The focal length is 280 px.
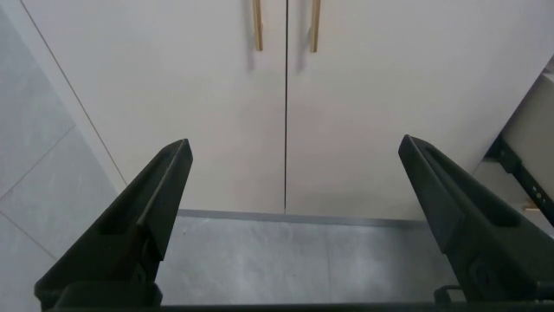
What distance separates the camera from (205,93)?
1.532ft

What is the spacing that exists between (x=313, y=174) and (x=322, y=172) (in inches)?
0.72

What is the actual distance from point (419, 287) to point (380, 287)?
9.4 centimetres

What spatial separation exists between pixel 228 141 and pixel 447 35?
1.272 feet

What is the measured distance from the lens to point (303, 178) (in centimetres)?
59.4

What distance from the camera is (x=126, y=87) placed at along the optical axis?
1.546 feet

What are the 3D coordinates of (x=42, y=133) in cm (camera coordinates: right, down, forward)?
(-39.7, -4.4, 47.3)

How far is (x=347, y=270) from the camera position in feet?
2.273

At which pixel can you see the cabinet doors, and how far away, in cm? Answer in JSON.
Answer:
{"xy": [372, 103], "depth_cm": 46.3}

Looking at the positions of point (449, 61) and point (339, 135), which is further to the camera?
point (339, 135)

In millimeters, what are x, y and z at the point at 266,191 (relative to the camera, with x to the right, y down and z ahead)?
(-22, 73, 632)

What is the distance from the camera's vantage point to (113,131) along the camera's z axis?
0.537m

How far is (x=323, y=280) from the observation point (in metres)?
0.680

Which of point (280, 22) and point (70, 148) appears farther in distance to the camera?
point (70, 148)

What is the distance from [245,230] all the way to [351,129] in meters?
0.424

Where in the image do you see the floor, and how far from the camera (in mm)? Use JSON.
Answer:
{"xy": [286, 259], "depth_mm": 714}

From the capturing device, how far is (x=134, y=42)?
1.363ft

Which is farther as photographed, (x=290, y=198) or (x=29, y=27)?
(x=290, y=198)

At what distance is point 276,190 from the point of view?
62.8 cm
